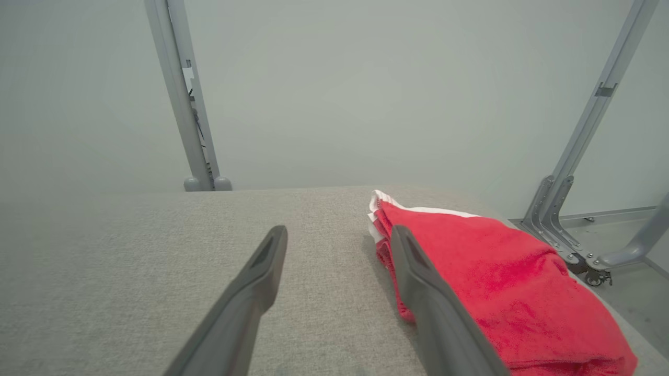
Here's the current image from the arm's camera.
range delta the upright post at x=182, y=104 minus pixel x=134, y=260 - 0.34 m.
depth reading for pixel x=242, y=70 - 0.54 m.
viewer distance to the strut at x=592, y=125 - 0.66 m.
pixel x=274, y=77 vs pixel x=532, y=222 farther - Pixel x=532, y=222.
